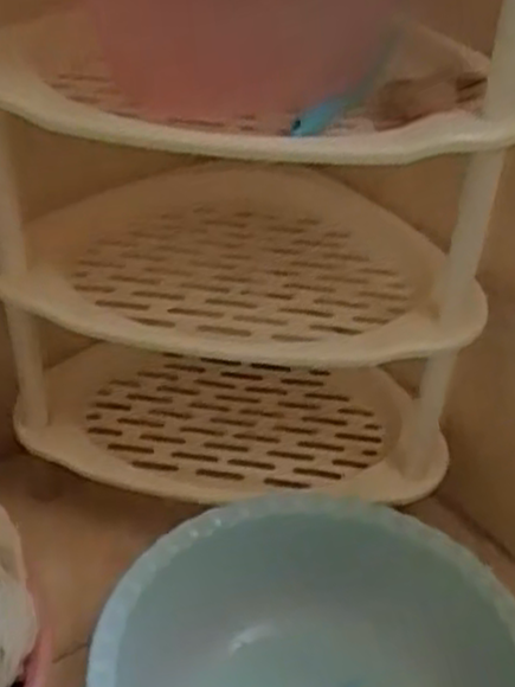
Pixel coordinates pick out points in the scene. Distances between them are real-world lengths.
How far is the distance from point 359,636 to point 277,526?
0.421ft

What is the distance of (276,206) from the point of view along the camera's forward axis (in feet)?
3.290

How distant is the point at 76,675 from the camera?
0.868 meters

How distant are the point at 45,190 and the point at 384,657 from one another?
0.608 metres

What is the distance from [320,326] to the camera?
878 millimetres

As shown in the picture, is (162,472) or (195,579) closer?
(195,579)

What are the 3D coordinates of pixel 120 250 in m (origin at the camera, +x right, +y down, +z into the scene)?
(-0.141, -0.095, 0.939)

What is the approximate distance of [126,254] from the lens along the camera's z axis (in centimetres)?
93.6

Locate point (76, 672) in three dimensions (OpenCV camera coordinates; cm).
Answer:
(-17.7, 32.1, 86.8)

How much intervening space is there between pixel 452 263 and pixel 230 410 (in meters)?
0.339

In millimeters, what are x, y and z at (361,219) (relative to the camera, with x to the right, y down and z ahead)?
(111, -132, 992)

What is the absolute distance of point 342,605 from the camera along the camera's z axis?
85.2 cm

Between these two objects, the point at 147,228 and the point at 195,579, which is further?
the point at 147,228

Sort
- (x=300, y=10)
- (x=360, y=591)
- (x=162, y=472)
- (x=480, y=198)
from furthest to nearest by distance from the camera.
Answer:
(x=162, y=472)
(x=360, y=591)
(x=480, y=198)
(x=300, y=10)

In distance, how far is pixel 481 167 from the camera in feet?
2.436

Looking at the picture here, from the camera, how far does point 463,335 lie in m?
0.810

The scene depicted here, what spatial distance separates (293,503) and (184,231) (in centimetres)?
31.6

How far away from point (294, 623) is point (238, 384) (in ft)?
1.027

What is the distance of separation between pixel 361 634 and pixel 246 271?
1.224 feet

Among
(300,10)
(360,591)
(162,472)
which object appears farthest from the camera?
(162,472)

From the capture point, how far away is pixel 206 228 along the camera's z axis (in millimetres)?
999

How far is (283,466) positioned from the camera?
98.6cm
